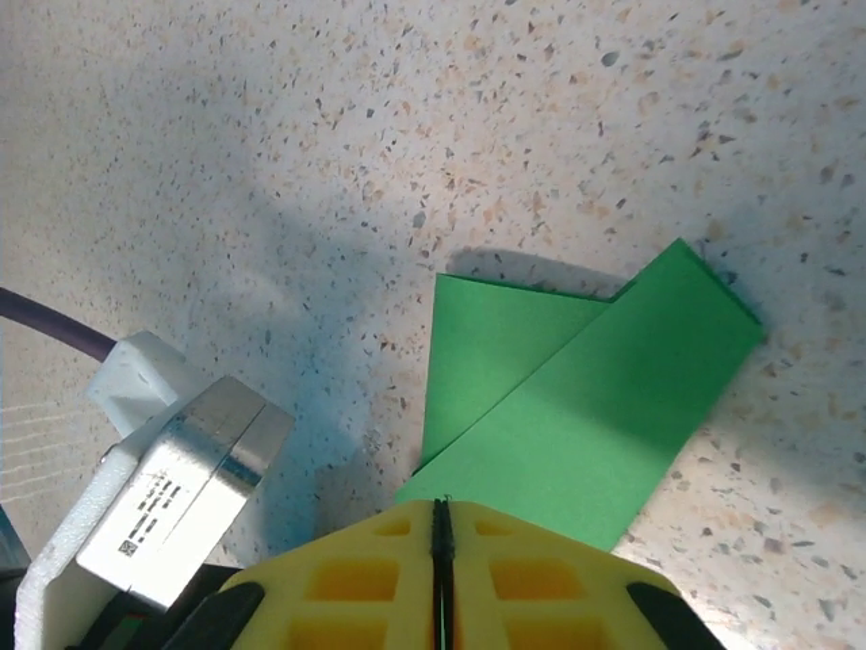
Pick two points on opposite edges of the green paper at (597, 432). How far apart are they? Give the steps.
Actual span ≈ 3.7 cm
Opposite edges: (539, 367), (650, 492)
Span in the image = √((650 − 539)² + (492 − 367)²) = 167 px
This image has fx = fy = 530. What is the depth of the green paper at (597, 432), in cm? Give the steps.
Distance = focal length × actual span ÷ span in the image = 530 × 3.7 ÷ 167 = 11.7 cm
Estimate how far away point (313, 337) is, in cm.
18.6
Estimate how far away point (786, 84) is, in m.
0.095
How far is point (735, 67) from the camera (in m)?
0.100
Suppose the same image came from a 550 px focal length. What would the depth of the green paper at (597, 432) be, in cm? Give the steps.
Distance = focal length × actual span ÷ span in the image = 550 × 3.7 ÷ 167 = 12.2 cm
